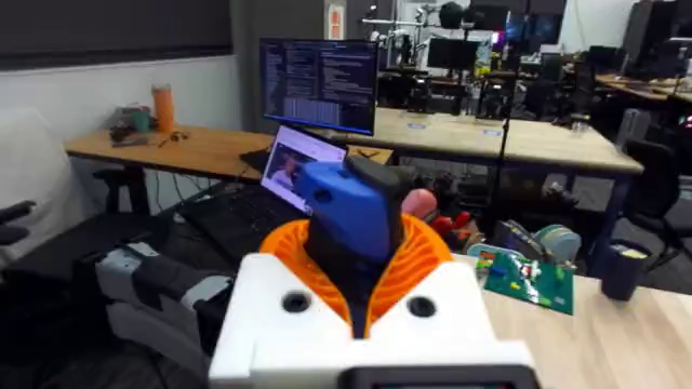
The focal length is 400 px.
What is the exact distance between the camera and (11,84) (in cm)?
171.3

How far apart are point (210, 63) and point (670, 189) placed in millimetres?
2927

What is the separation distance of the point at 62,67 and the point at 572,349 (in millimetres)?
2331

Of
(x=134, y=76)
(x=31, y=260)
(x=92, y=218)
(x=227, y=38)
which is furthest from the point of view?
(x=227, y=38)

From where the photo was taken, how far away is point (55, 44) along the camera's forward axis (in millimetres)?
1871

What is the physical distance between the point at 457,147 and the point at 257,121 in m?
2.003

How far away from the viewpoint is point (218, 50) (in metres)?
3.019

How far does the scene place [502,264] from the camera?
2.808ft

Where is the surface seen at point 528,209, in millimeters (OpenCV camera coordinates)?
(947, 109, 2112)

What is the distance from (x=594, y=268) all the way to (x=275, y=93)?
177.5cm

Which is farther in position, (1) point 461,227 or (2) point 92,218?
(2) point 92,218

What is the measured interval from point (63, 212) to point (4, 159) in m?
0.333

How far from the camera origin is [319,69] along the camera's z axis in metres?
1.610

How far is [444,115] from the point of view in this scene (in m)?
2.822

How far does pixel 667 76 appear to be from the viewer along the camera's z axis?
4.662 m

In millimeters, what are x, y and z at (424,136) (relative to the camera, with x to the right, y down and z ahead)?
(421, -299, 2267)

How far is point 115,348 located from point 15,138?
95.5 centimetres

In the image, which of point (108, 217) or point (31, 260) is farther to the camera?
point (108, 217)

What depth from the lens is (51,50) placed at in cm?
185.7

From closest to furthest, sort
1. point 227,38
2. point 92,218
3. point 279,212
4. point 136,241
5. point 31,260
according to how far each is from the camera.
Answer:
1. point 136,241
2. point 279,212
3. point 31,260
4. point 92,218
5. point 227,38

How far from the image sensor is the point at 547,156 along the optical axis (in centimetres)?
200.0

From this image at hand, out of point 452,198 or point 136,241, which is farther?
point 452,198

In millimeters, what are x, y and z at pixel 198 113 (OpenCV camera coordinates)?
(-1110, -545, 2878)
